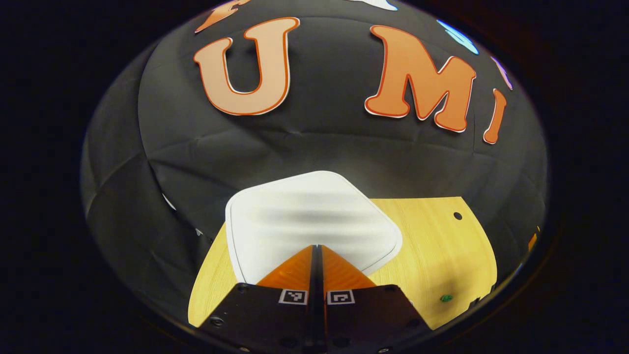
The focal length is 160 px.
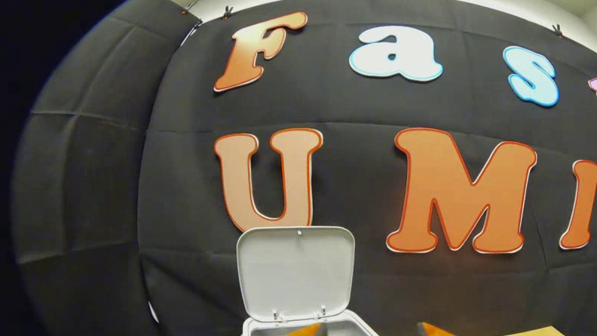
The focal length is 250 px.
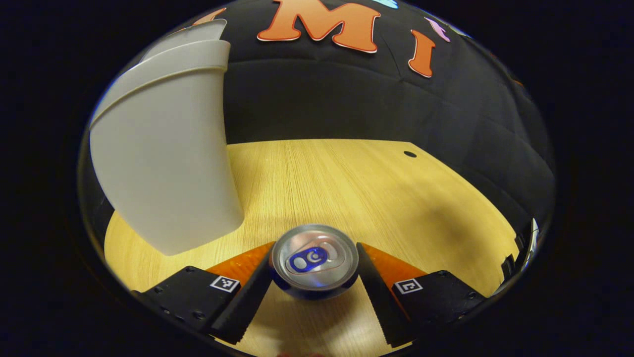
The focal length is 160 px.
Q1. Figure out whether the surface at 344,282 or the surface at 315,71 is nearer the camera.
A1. the surface at 344,282

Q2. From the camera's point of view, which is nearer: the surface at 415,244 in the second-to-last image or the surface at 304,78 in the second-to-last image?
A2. the surface at 415,244 in the second-to-last image

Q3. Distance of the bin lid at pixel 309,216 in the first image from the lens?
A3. 232 mm

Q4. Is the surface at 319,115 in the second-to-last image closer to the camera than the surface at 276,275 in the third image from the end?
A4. no

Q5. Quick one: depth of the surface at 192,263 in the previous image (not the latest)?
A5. 691 mm

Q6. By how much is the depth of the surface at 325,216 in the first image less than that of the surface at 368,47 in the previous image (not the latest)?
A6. 347 mm

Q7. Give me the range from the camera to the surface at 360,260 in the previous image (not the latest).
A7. 547 mm

